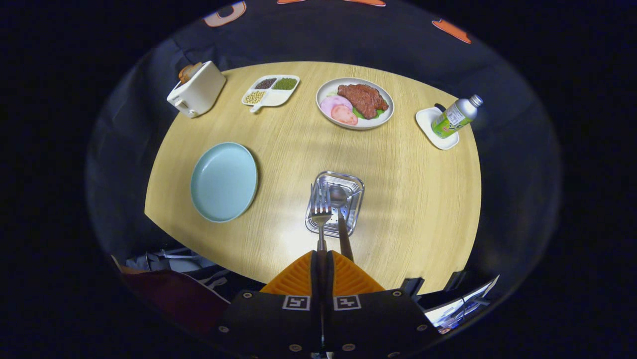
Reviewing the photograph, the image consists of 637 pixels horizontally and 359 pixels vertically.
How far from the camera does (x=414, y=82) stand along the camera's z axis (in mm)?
389

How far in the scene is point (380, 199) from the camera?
1.058 feet

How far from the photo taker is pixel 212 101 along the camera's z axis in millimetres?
377

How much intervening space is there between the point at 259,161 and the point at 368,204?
0.26 meters

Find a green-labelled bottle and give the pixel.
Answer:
(455, 117)

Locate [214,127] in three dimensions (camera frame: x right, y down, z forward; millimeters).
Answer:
(-326, -199, 378)

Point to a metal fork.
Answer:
(321, 204)

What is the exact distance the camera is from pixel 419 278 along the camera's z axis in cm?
27.0

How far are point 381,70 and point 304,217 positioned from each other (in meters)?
0.64

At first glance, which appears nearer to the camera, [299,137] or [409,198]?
[409,198]

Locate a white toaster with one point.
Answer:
[197,89]

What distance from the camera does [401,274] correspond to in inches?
11.19

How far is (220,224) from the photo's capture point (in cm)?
32.3

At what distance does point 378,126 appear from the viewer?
357 mm

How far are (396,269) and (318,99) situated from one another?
19.29 inches

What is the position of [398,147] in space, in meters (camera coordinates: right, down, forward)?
(0.174, -0.104, 0.344)

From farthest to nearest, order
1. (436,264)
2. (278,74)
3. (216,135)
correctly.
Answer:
(278,74)
(216,135)
(436,264)

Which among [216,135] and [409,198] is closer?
[409,198]

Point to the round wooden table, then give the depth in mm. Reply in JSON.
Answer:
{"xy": [413, 215], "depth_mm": 312}

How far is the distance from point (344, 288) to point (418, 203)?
30.8cm

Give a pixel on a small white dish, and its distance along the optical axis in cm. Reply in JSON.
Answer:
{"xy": [427, 120], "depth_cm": 34.8}

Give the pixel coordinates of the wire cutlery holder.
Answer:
(354, 188)

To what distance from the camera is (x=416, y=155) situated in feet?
1.11
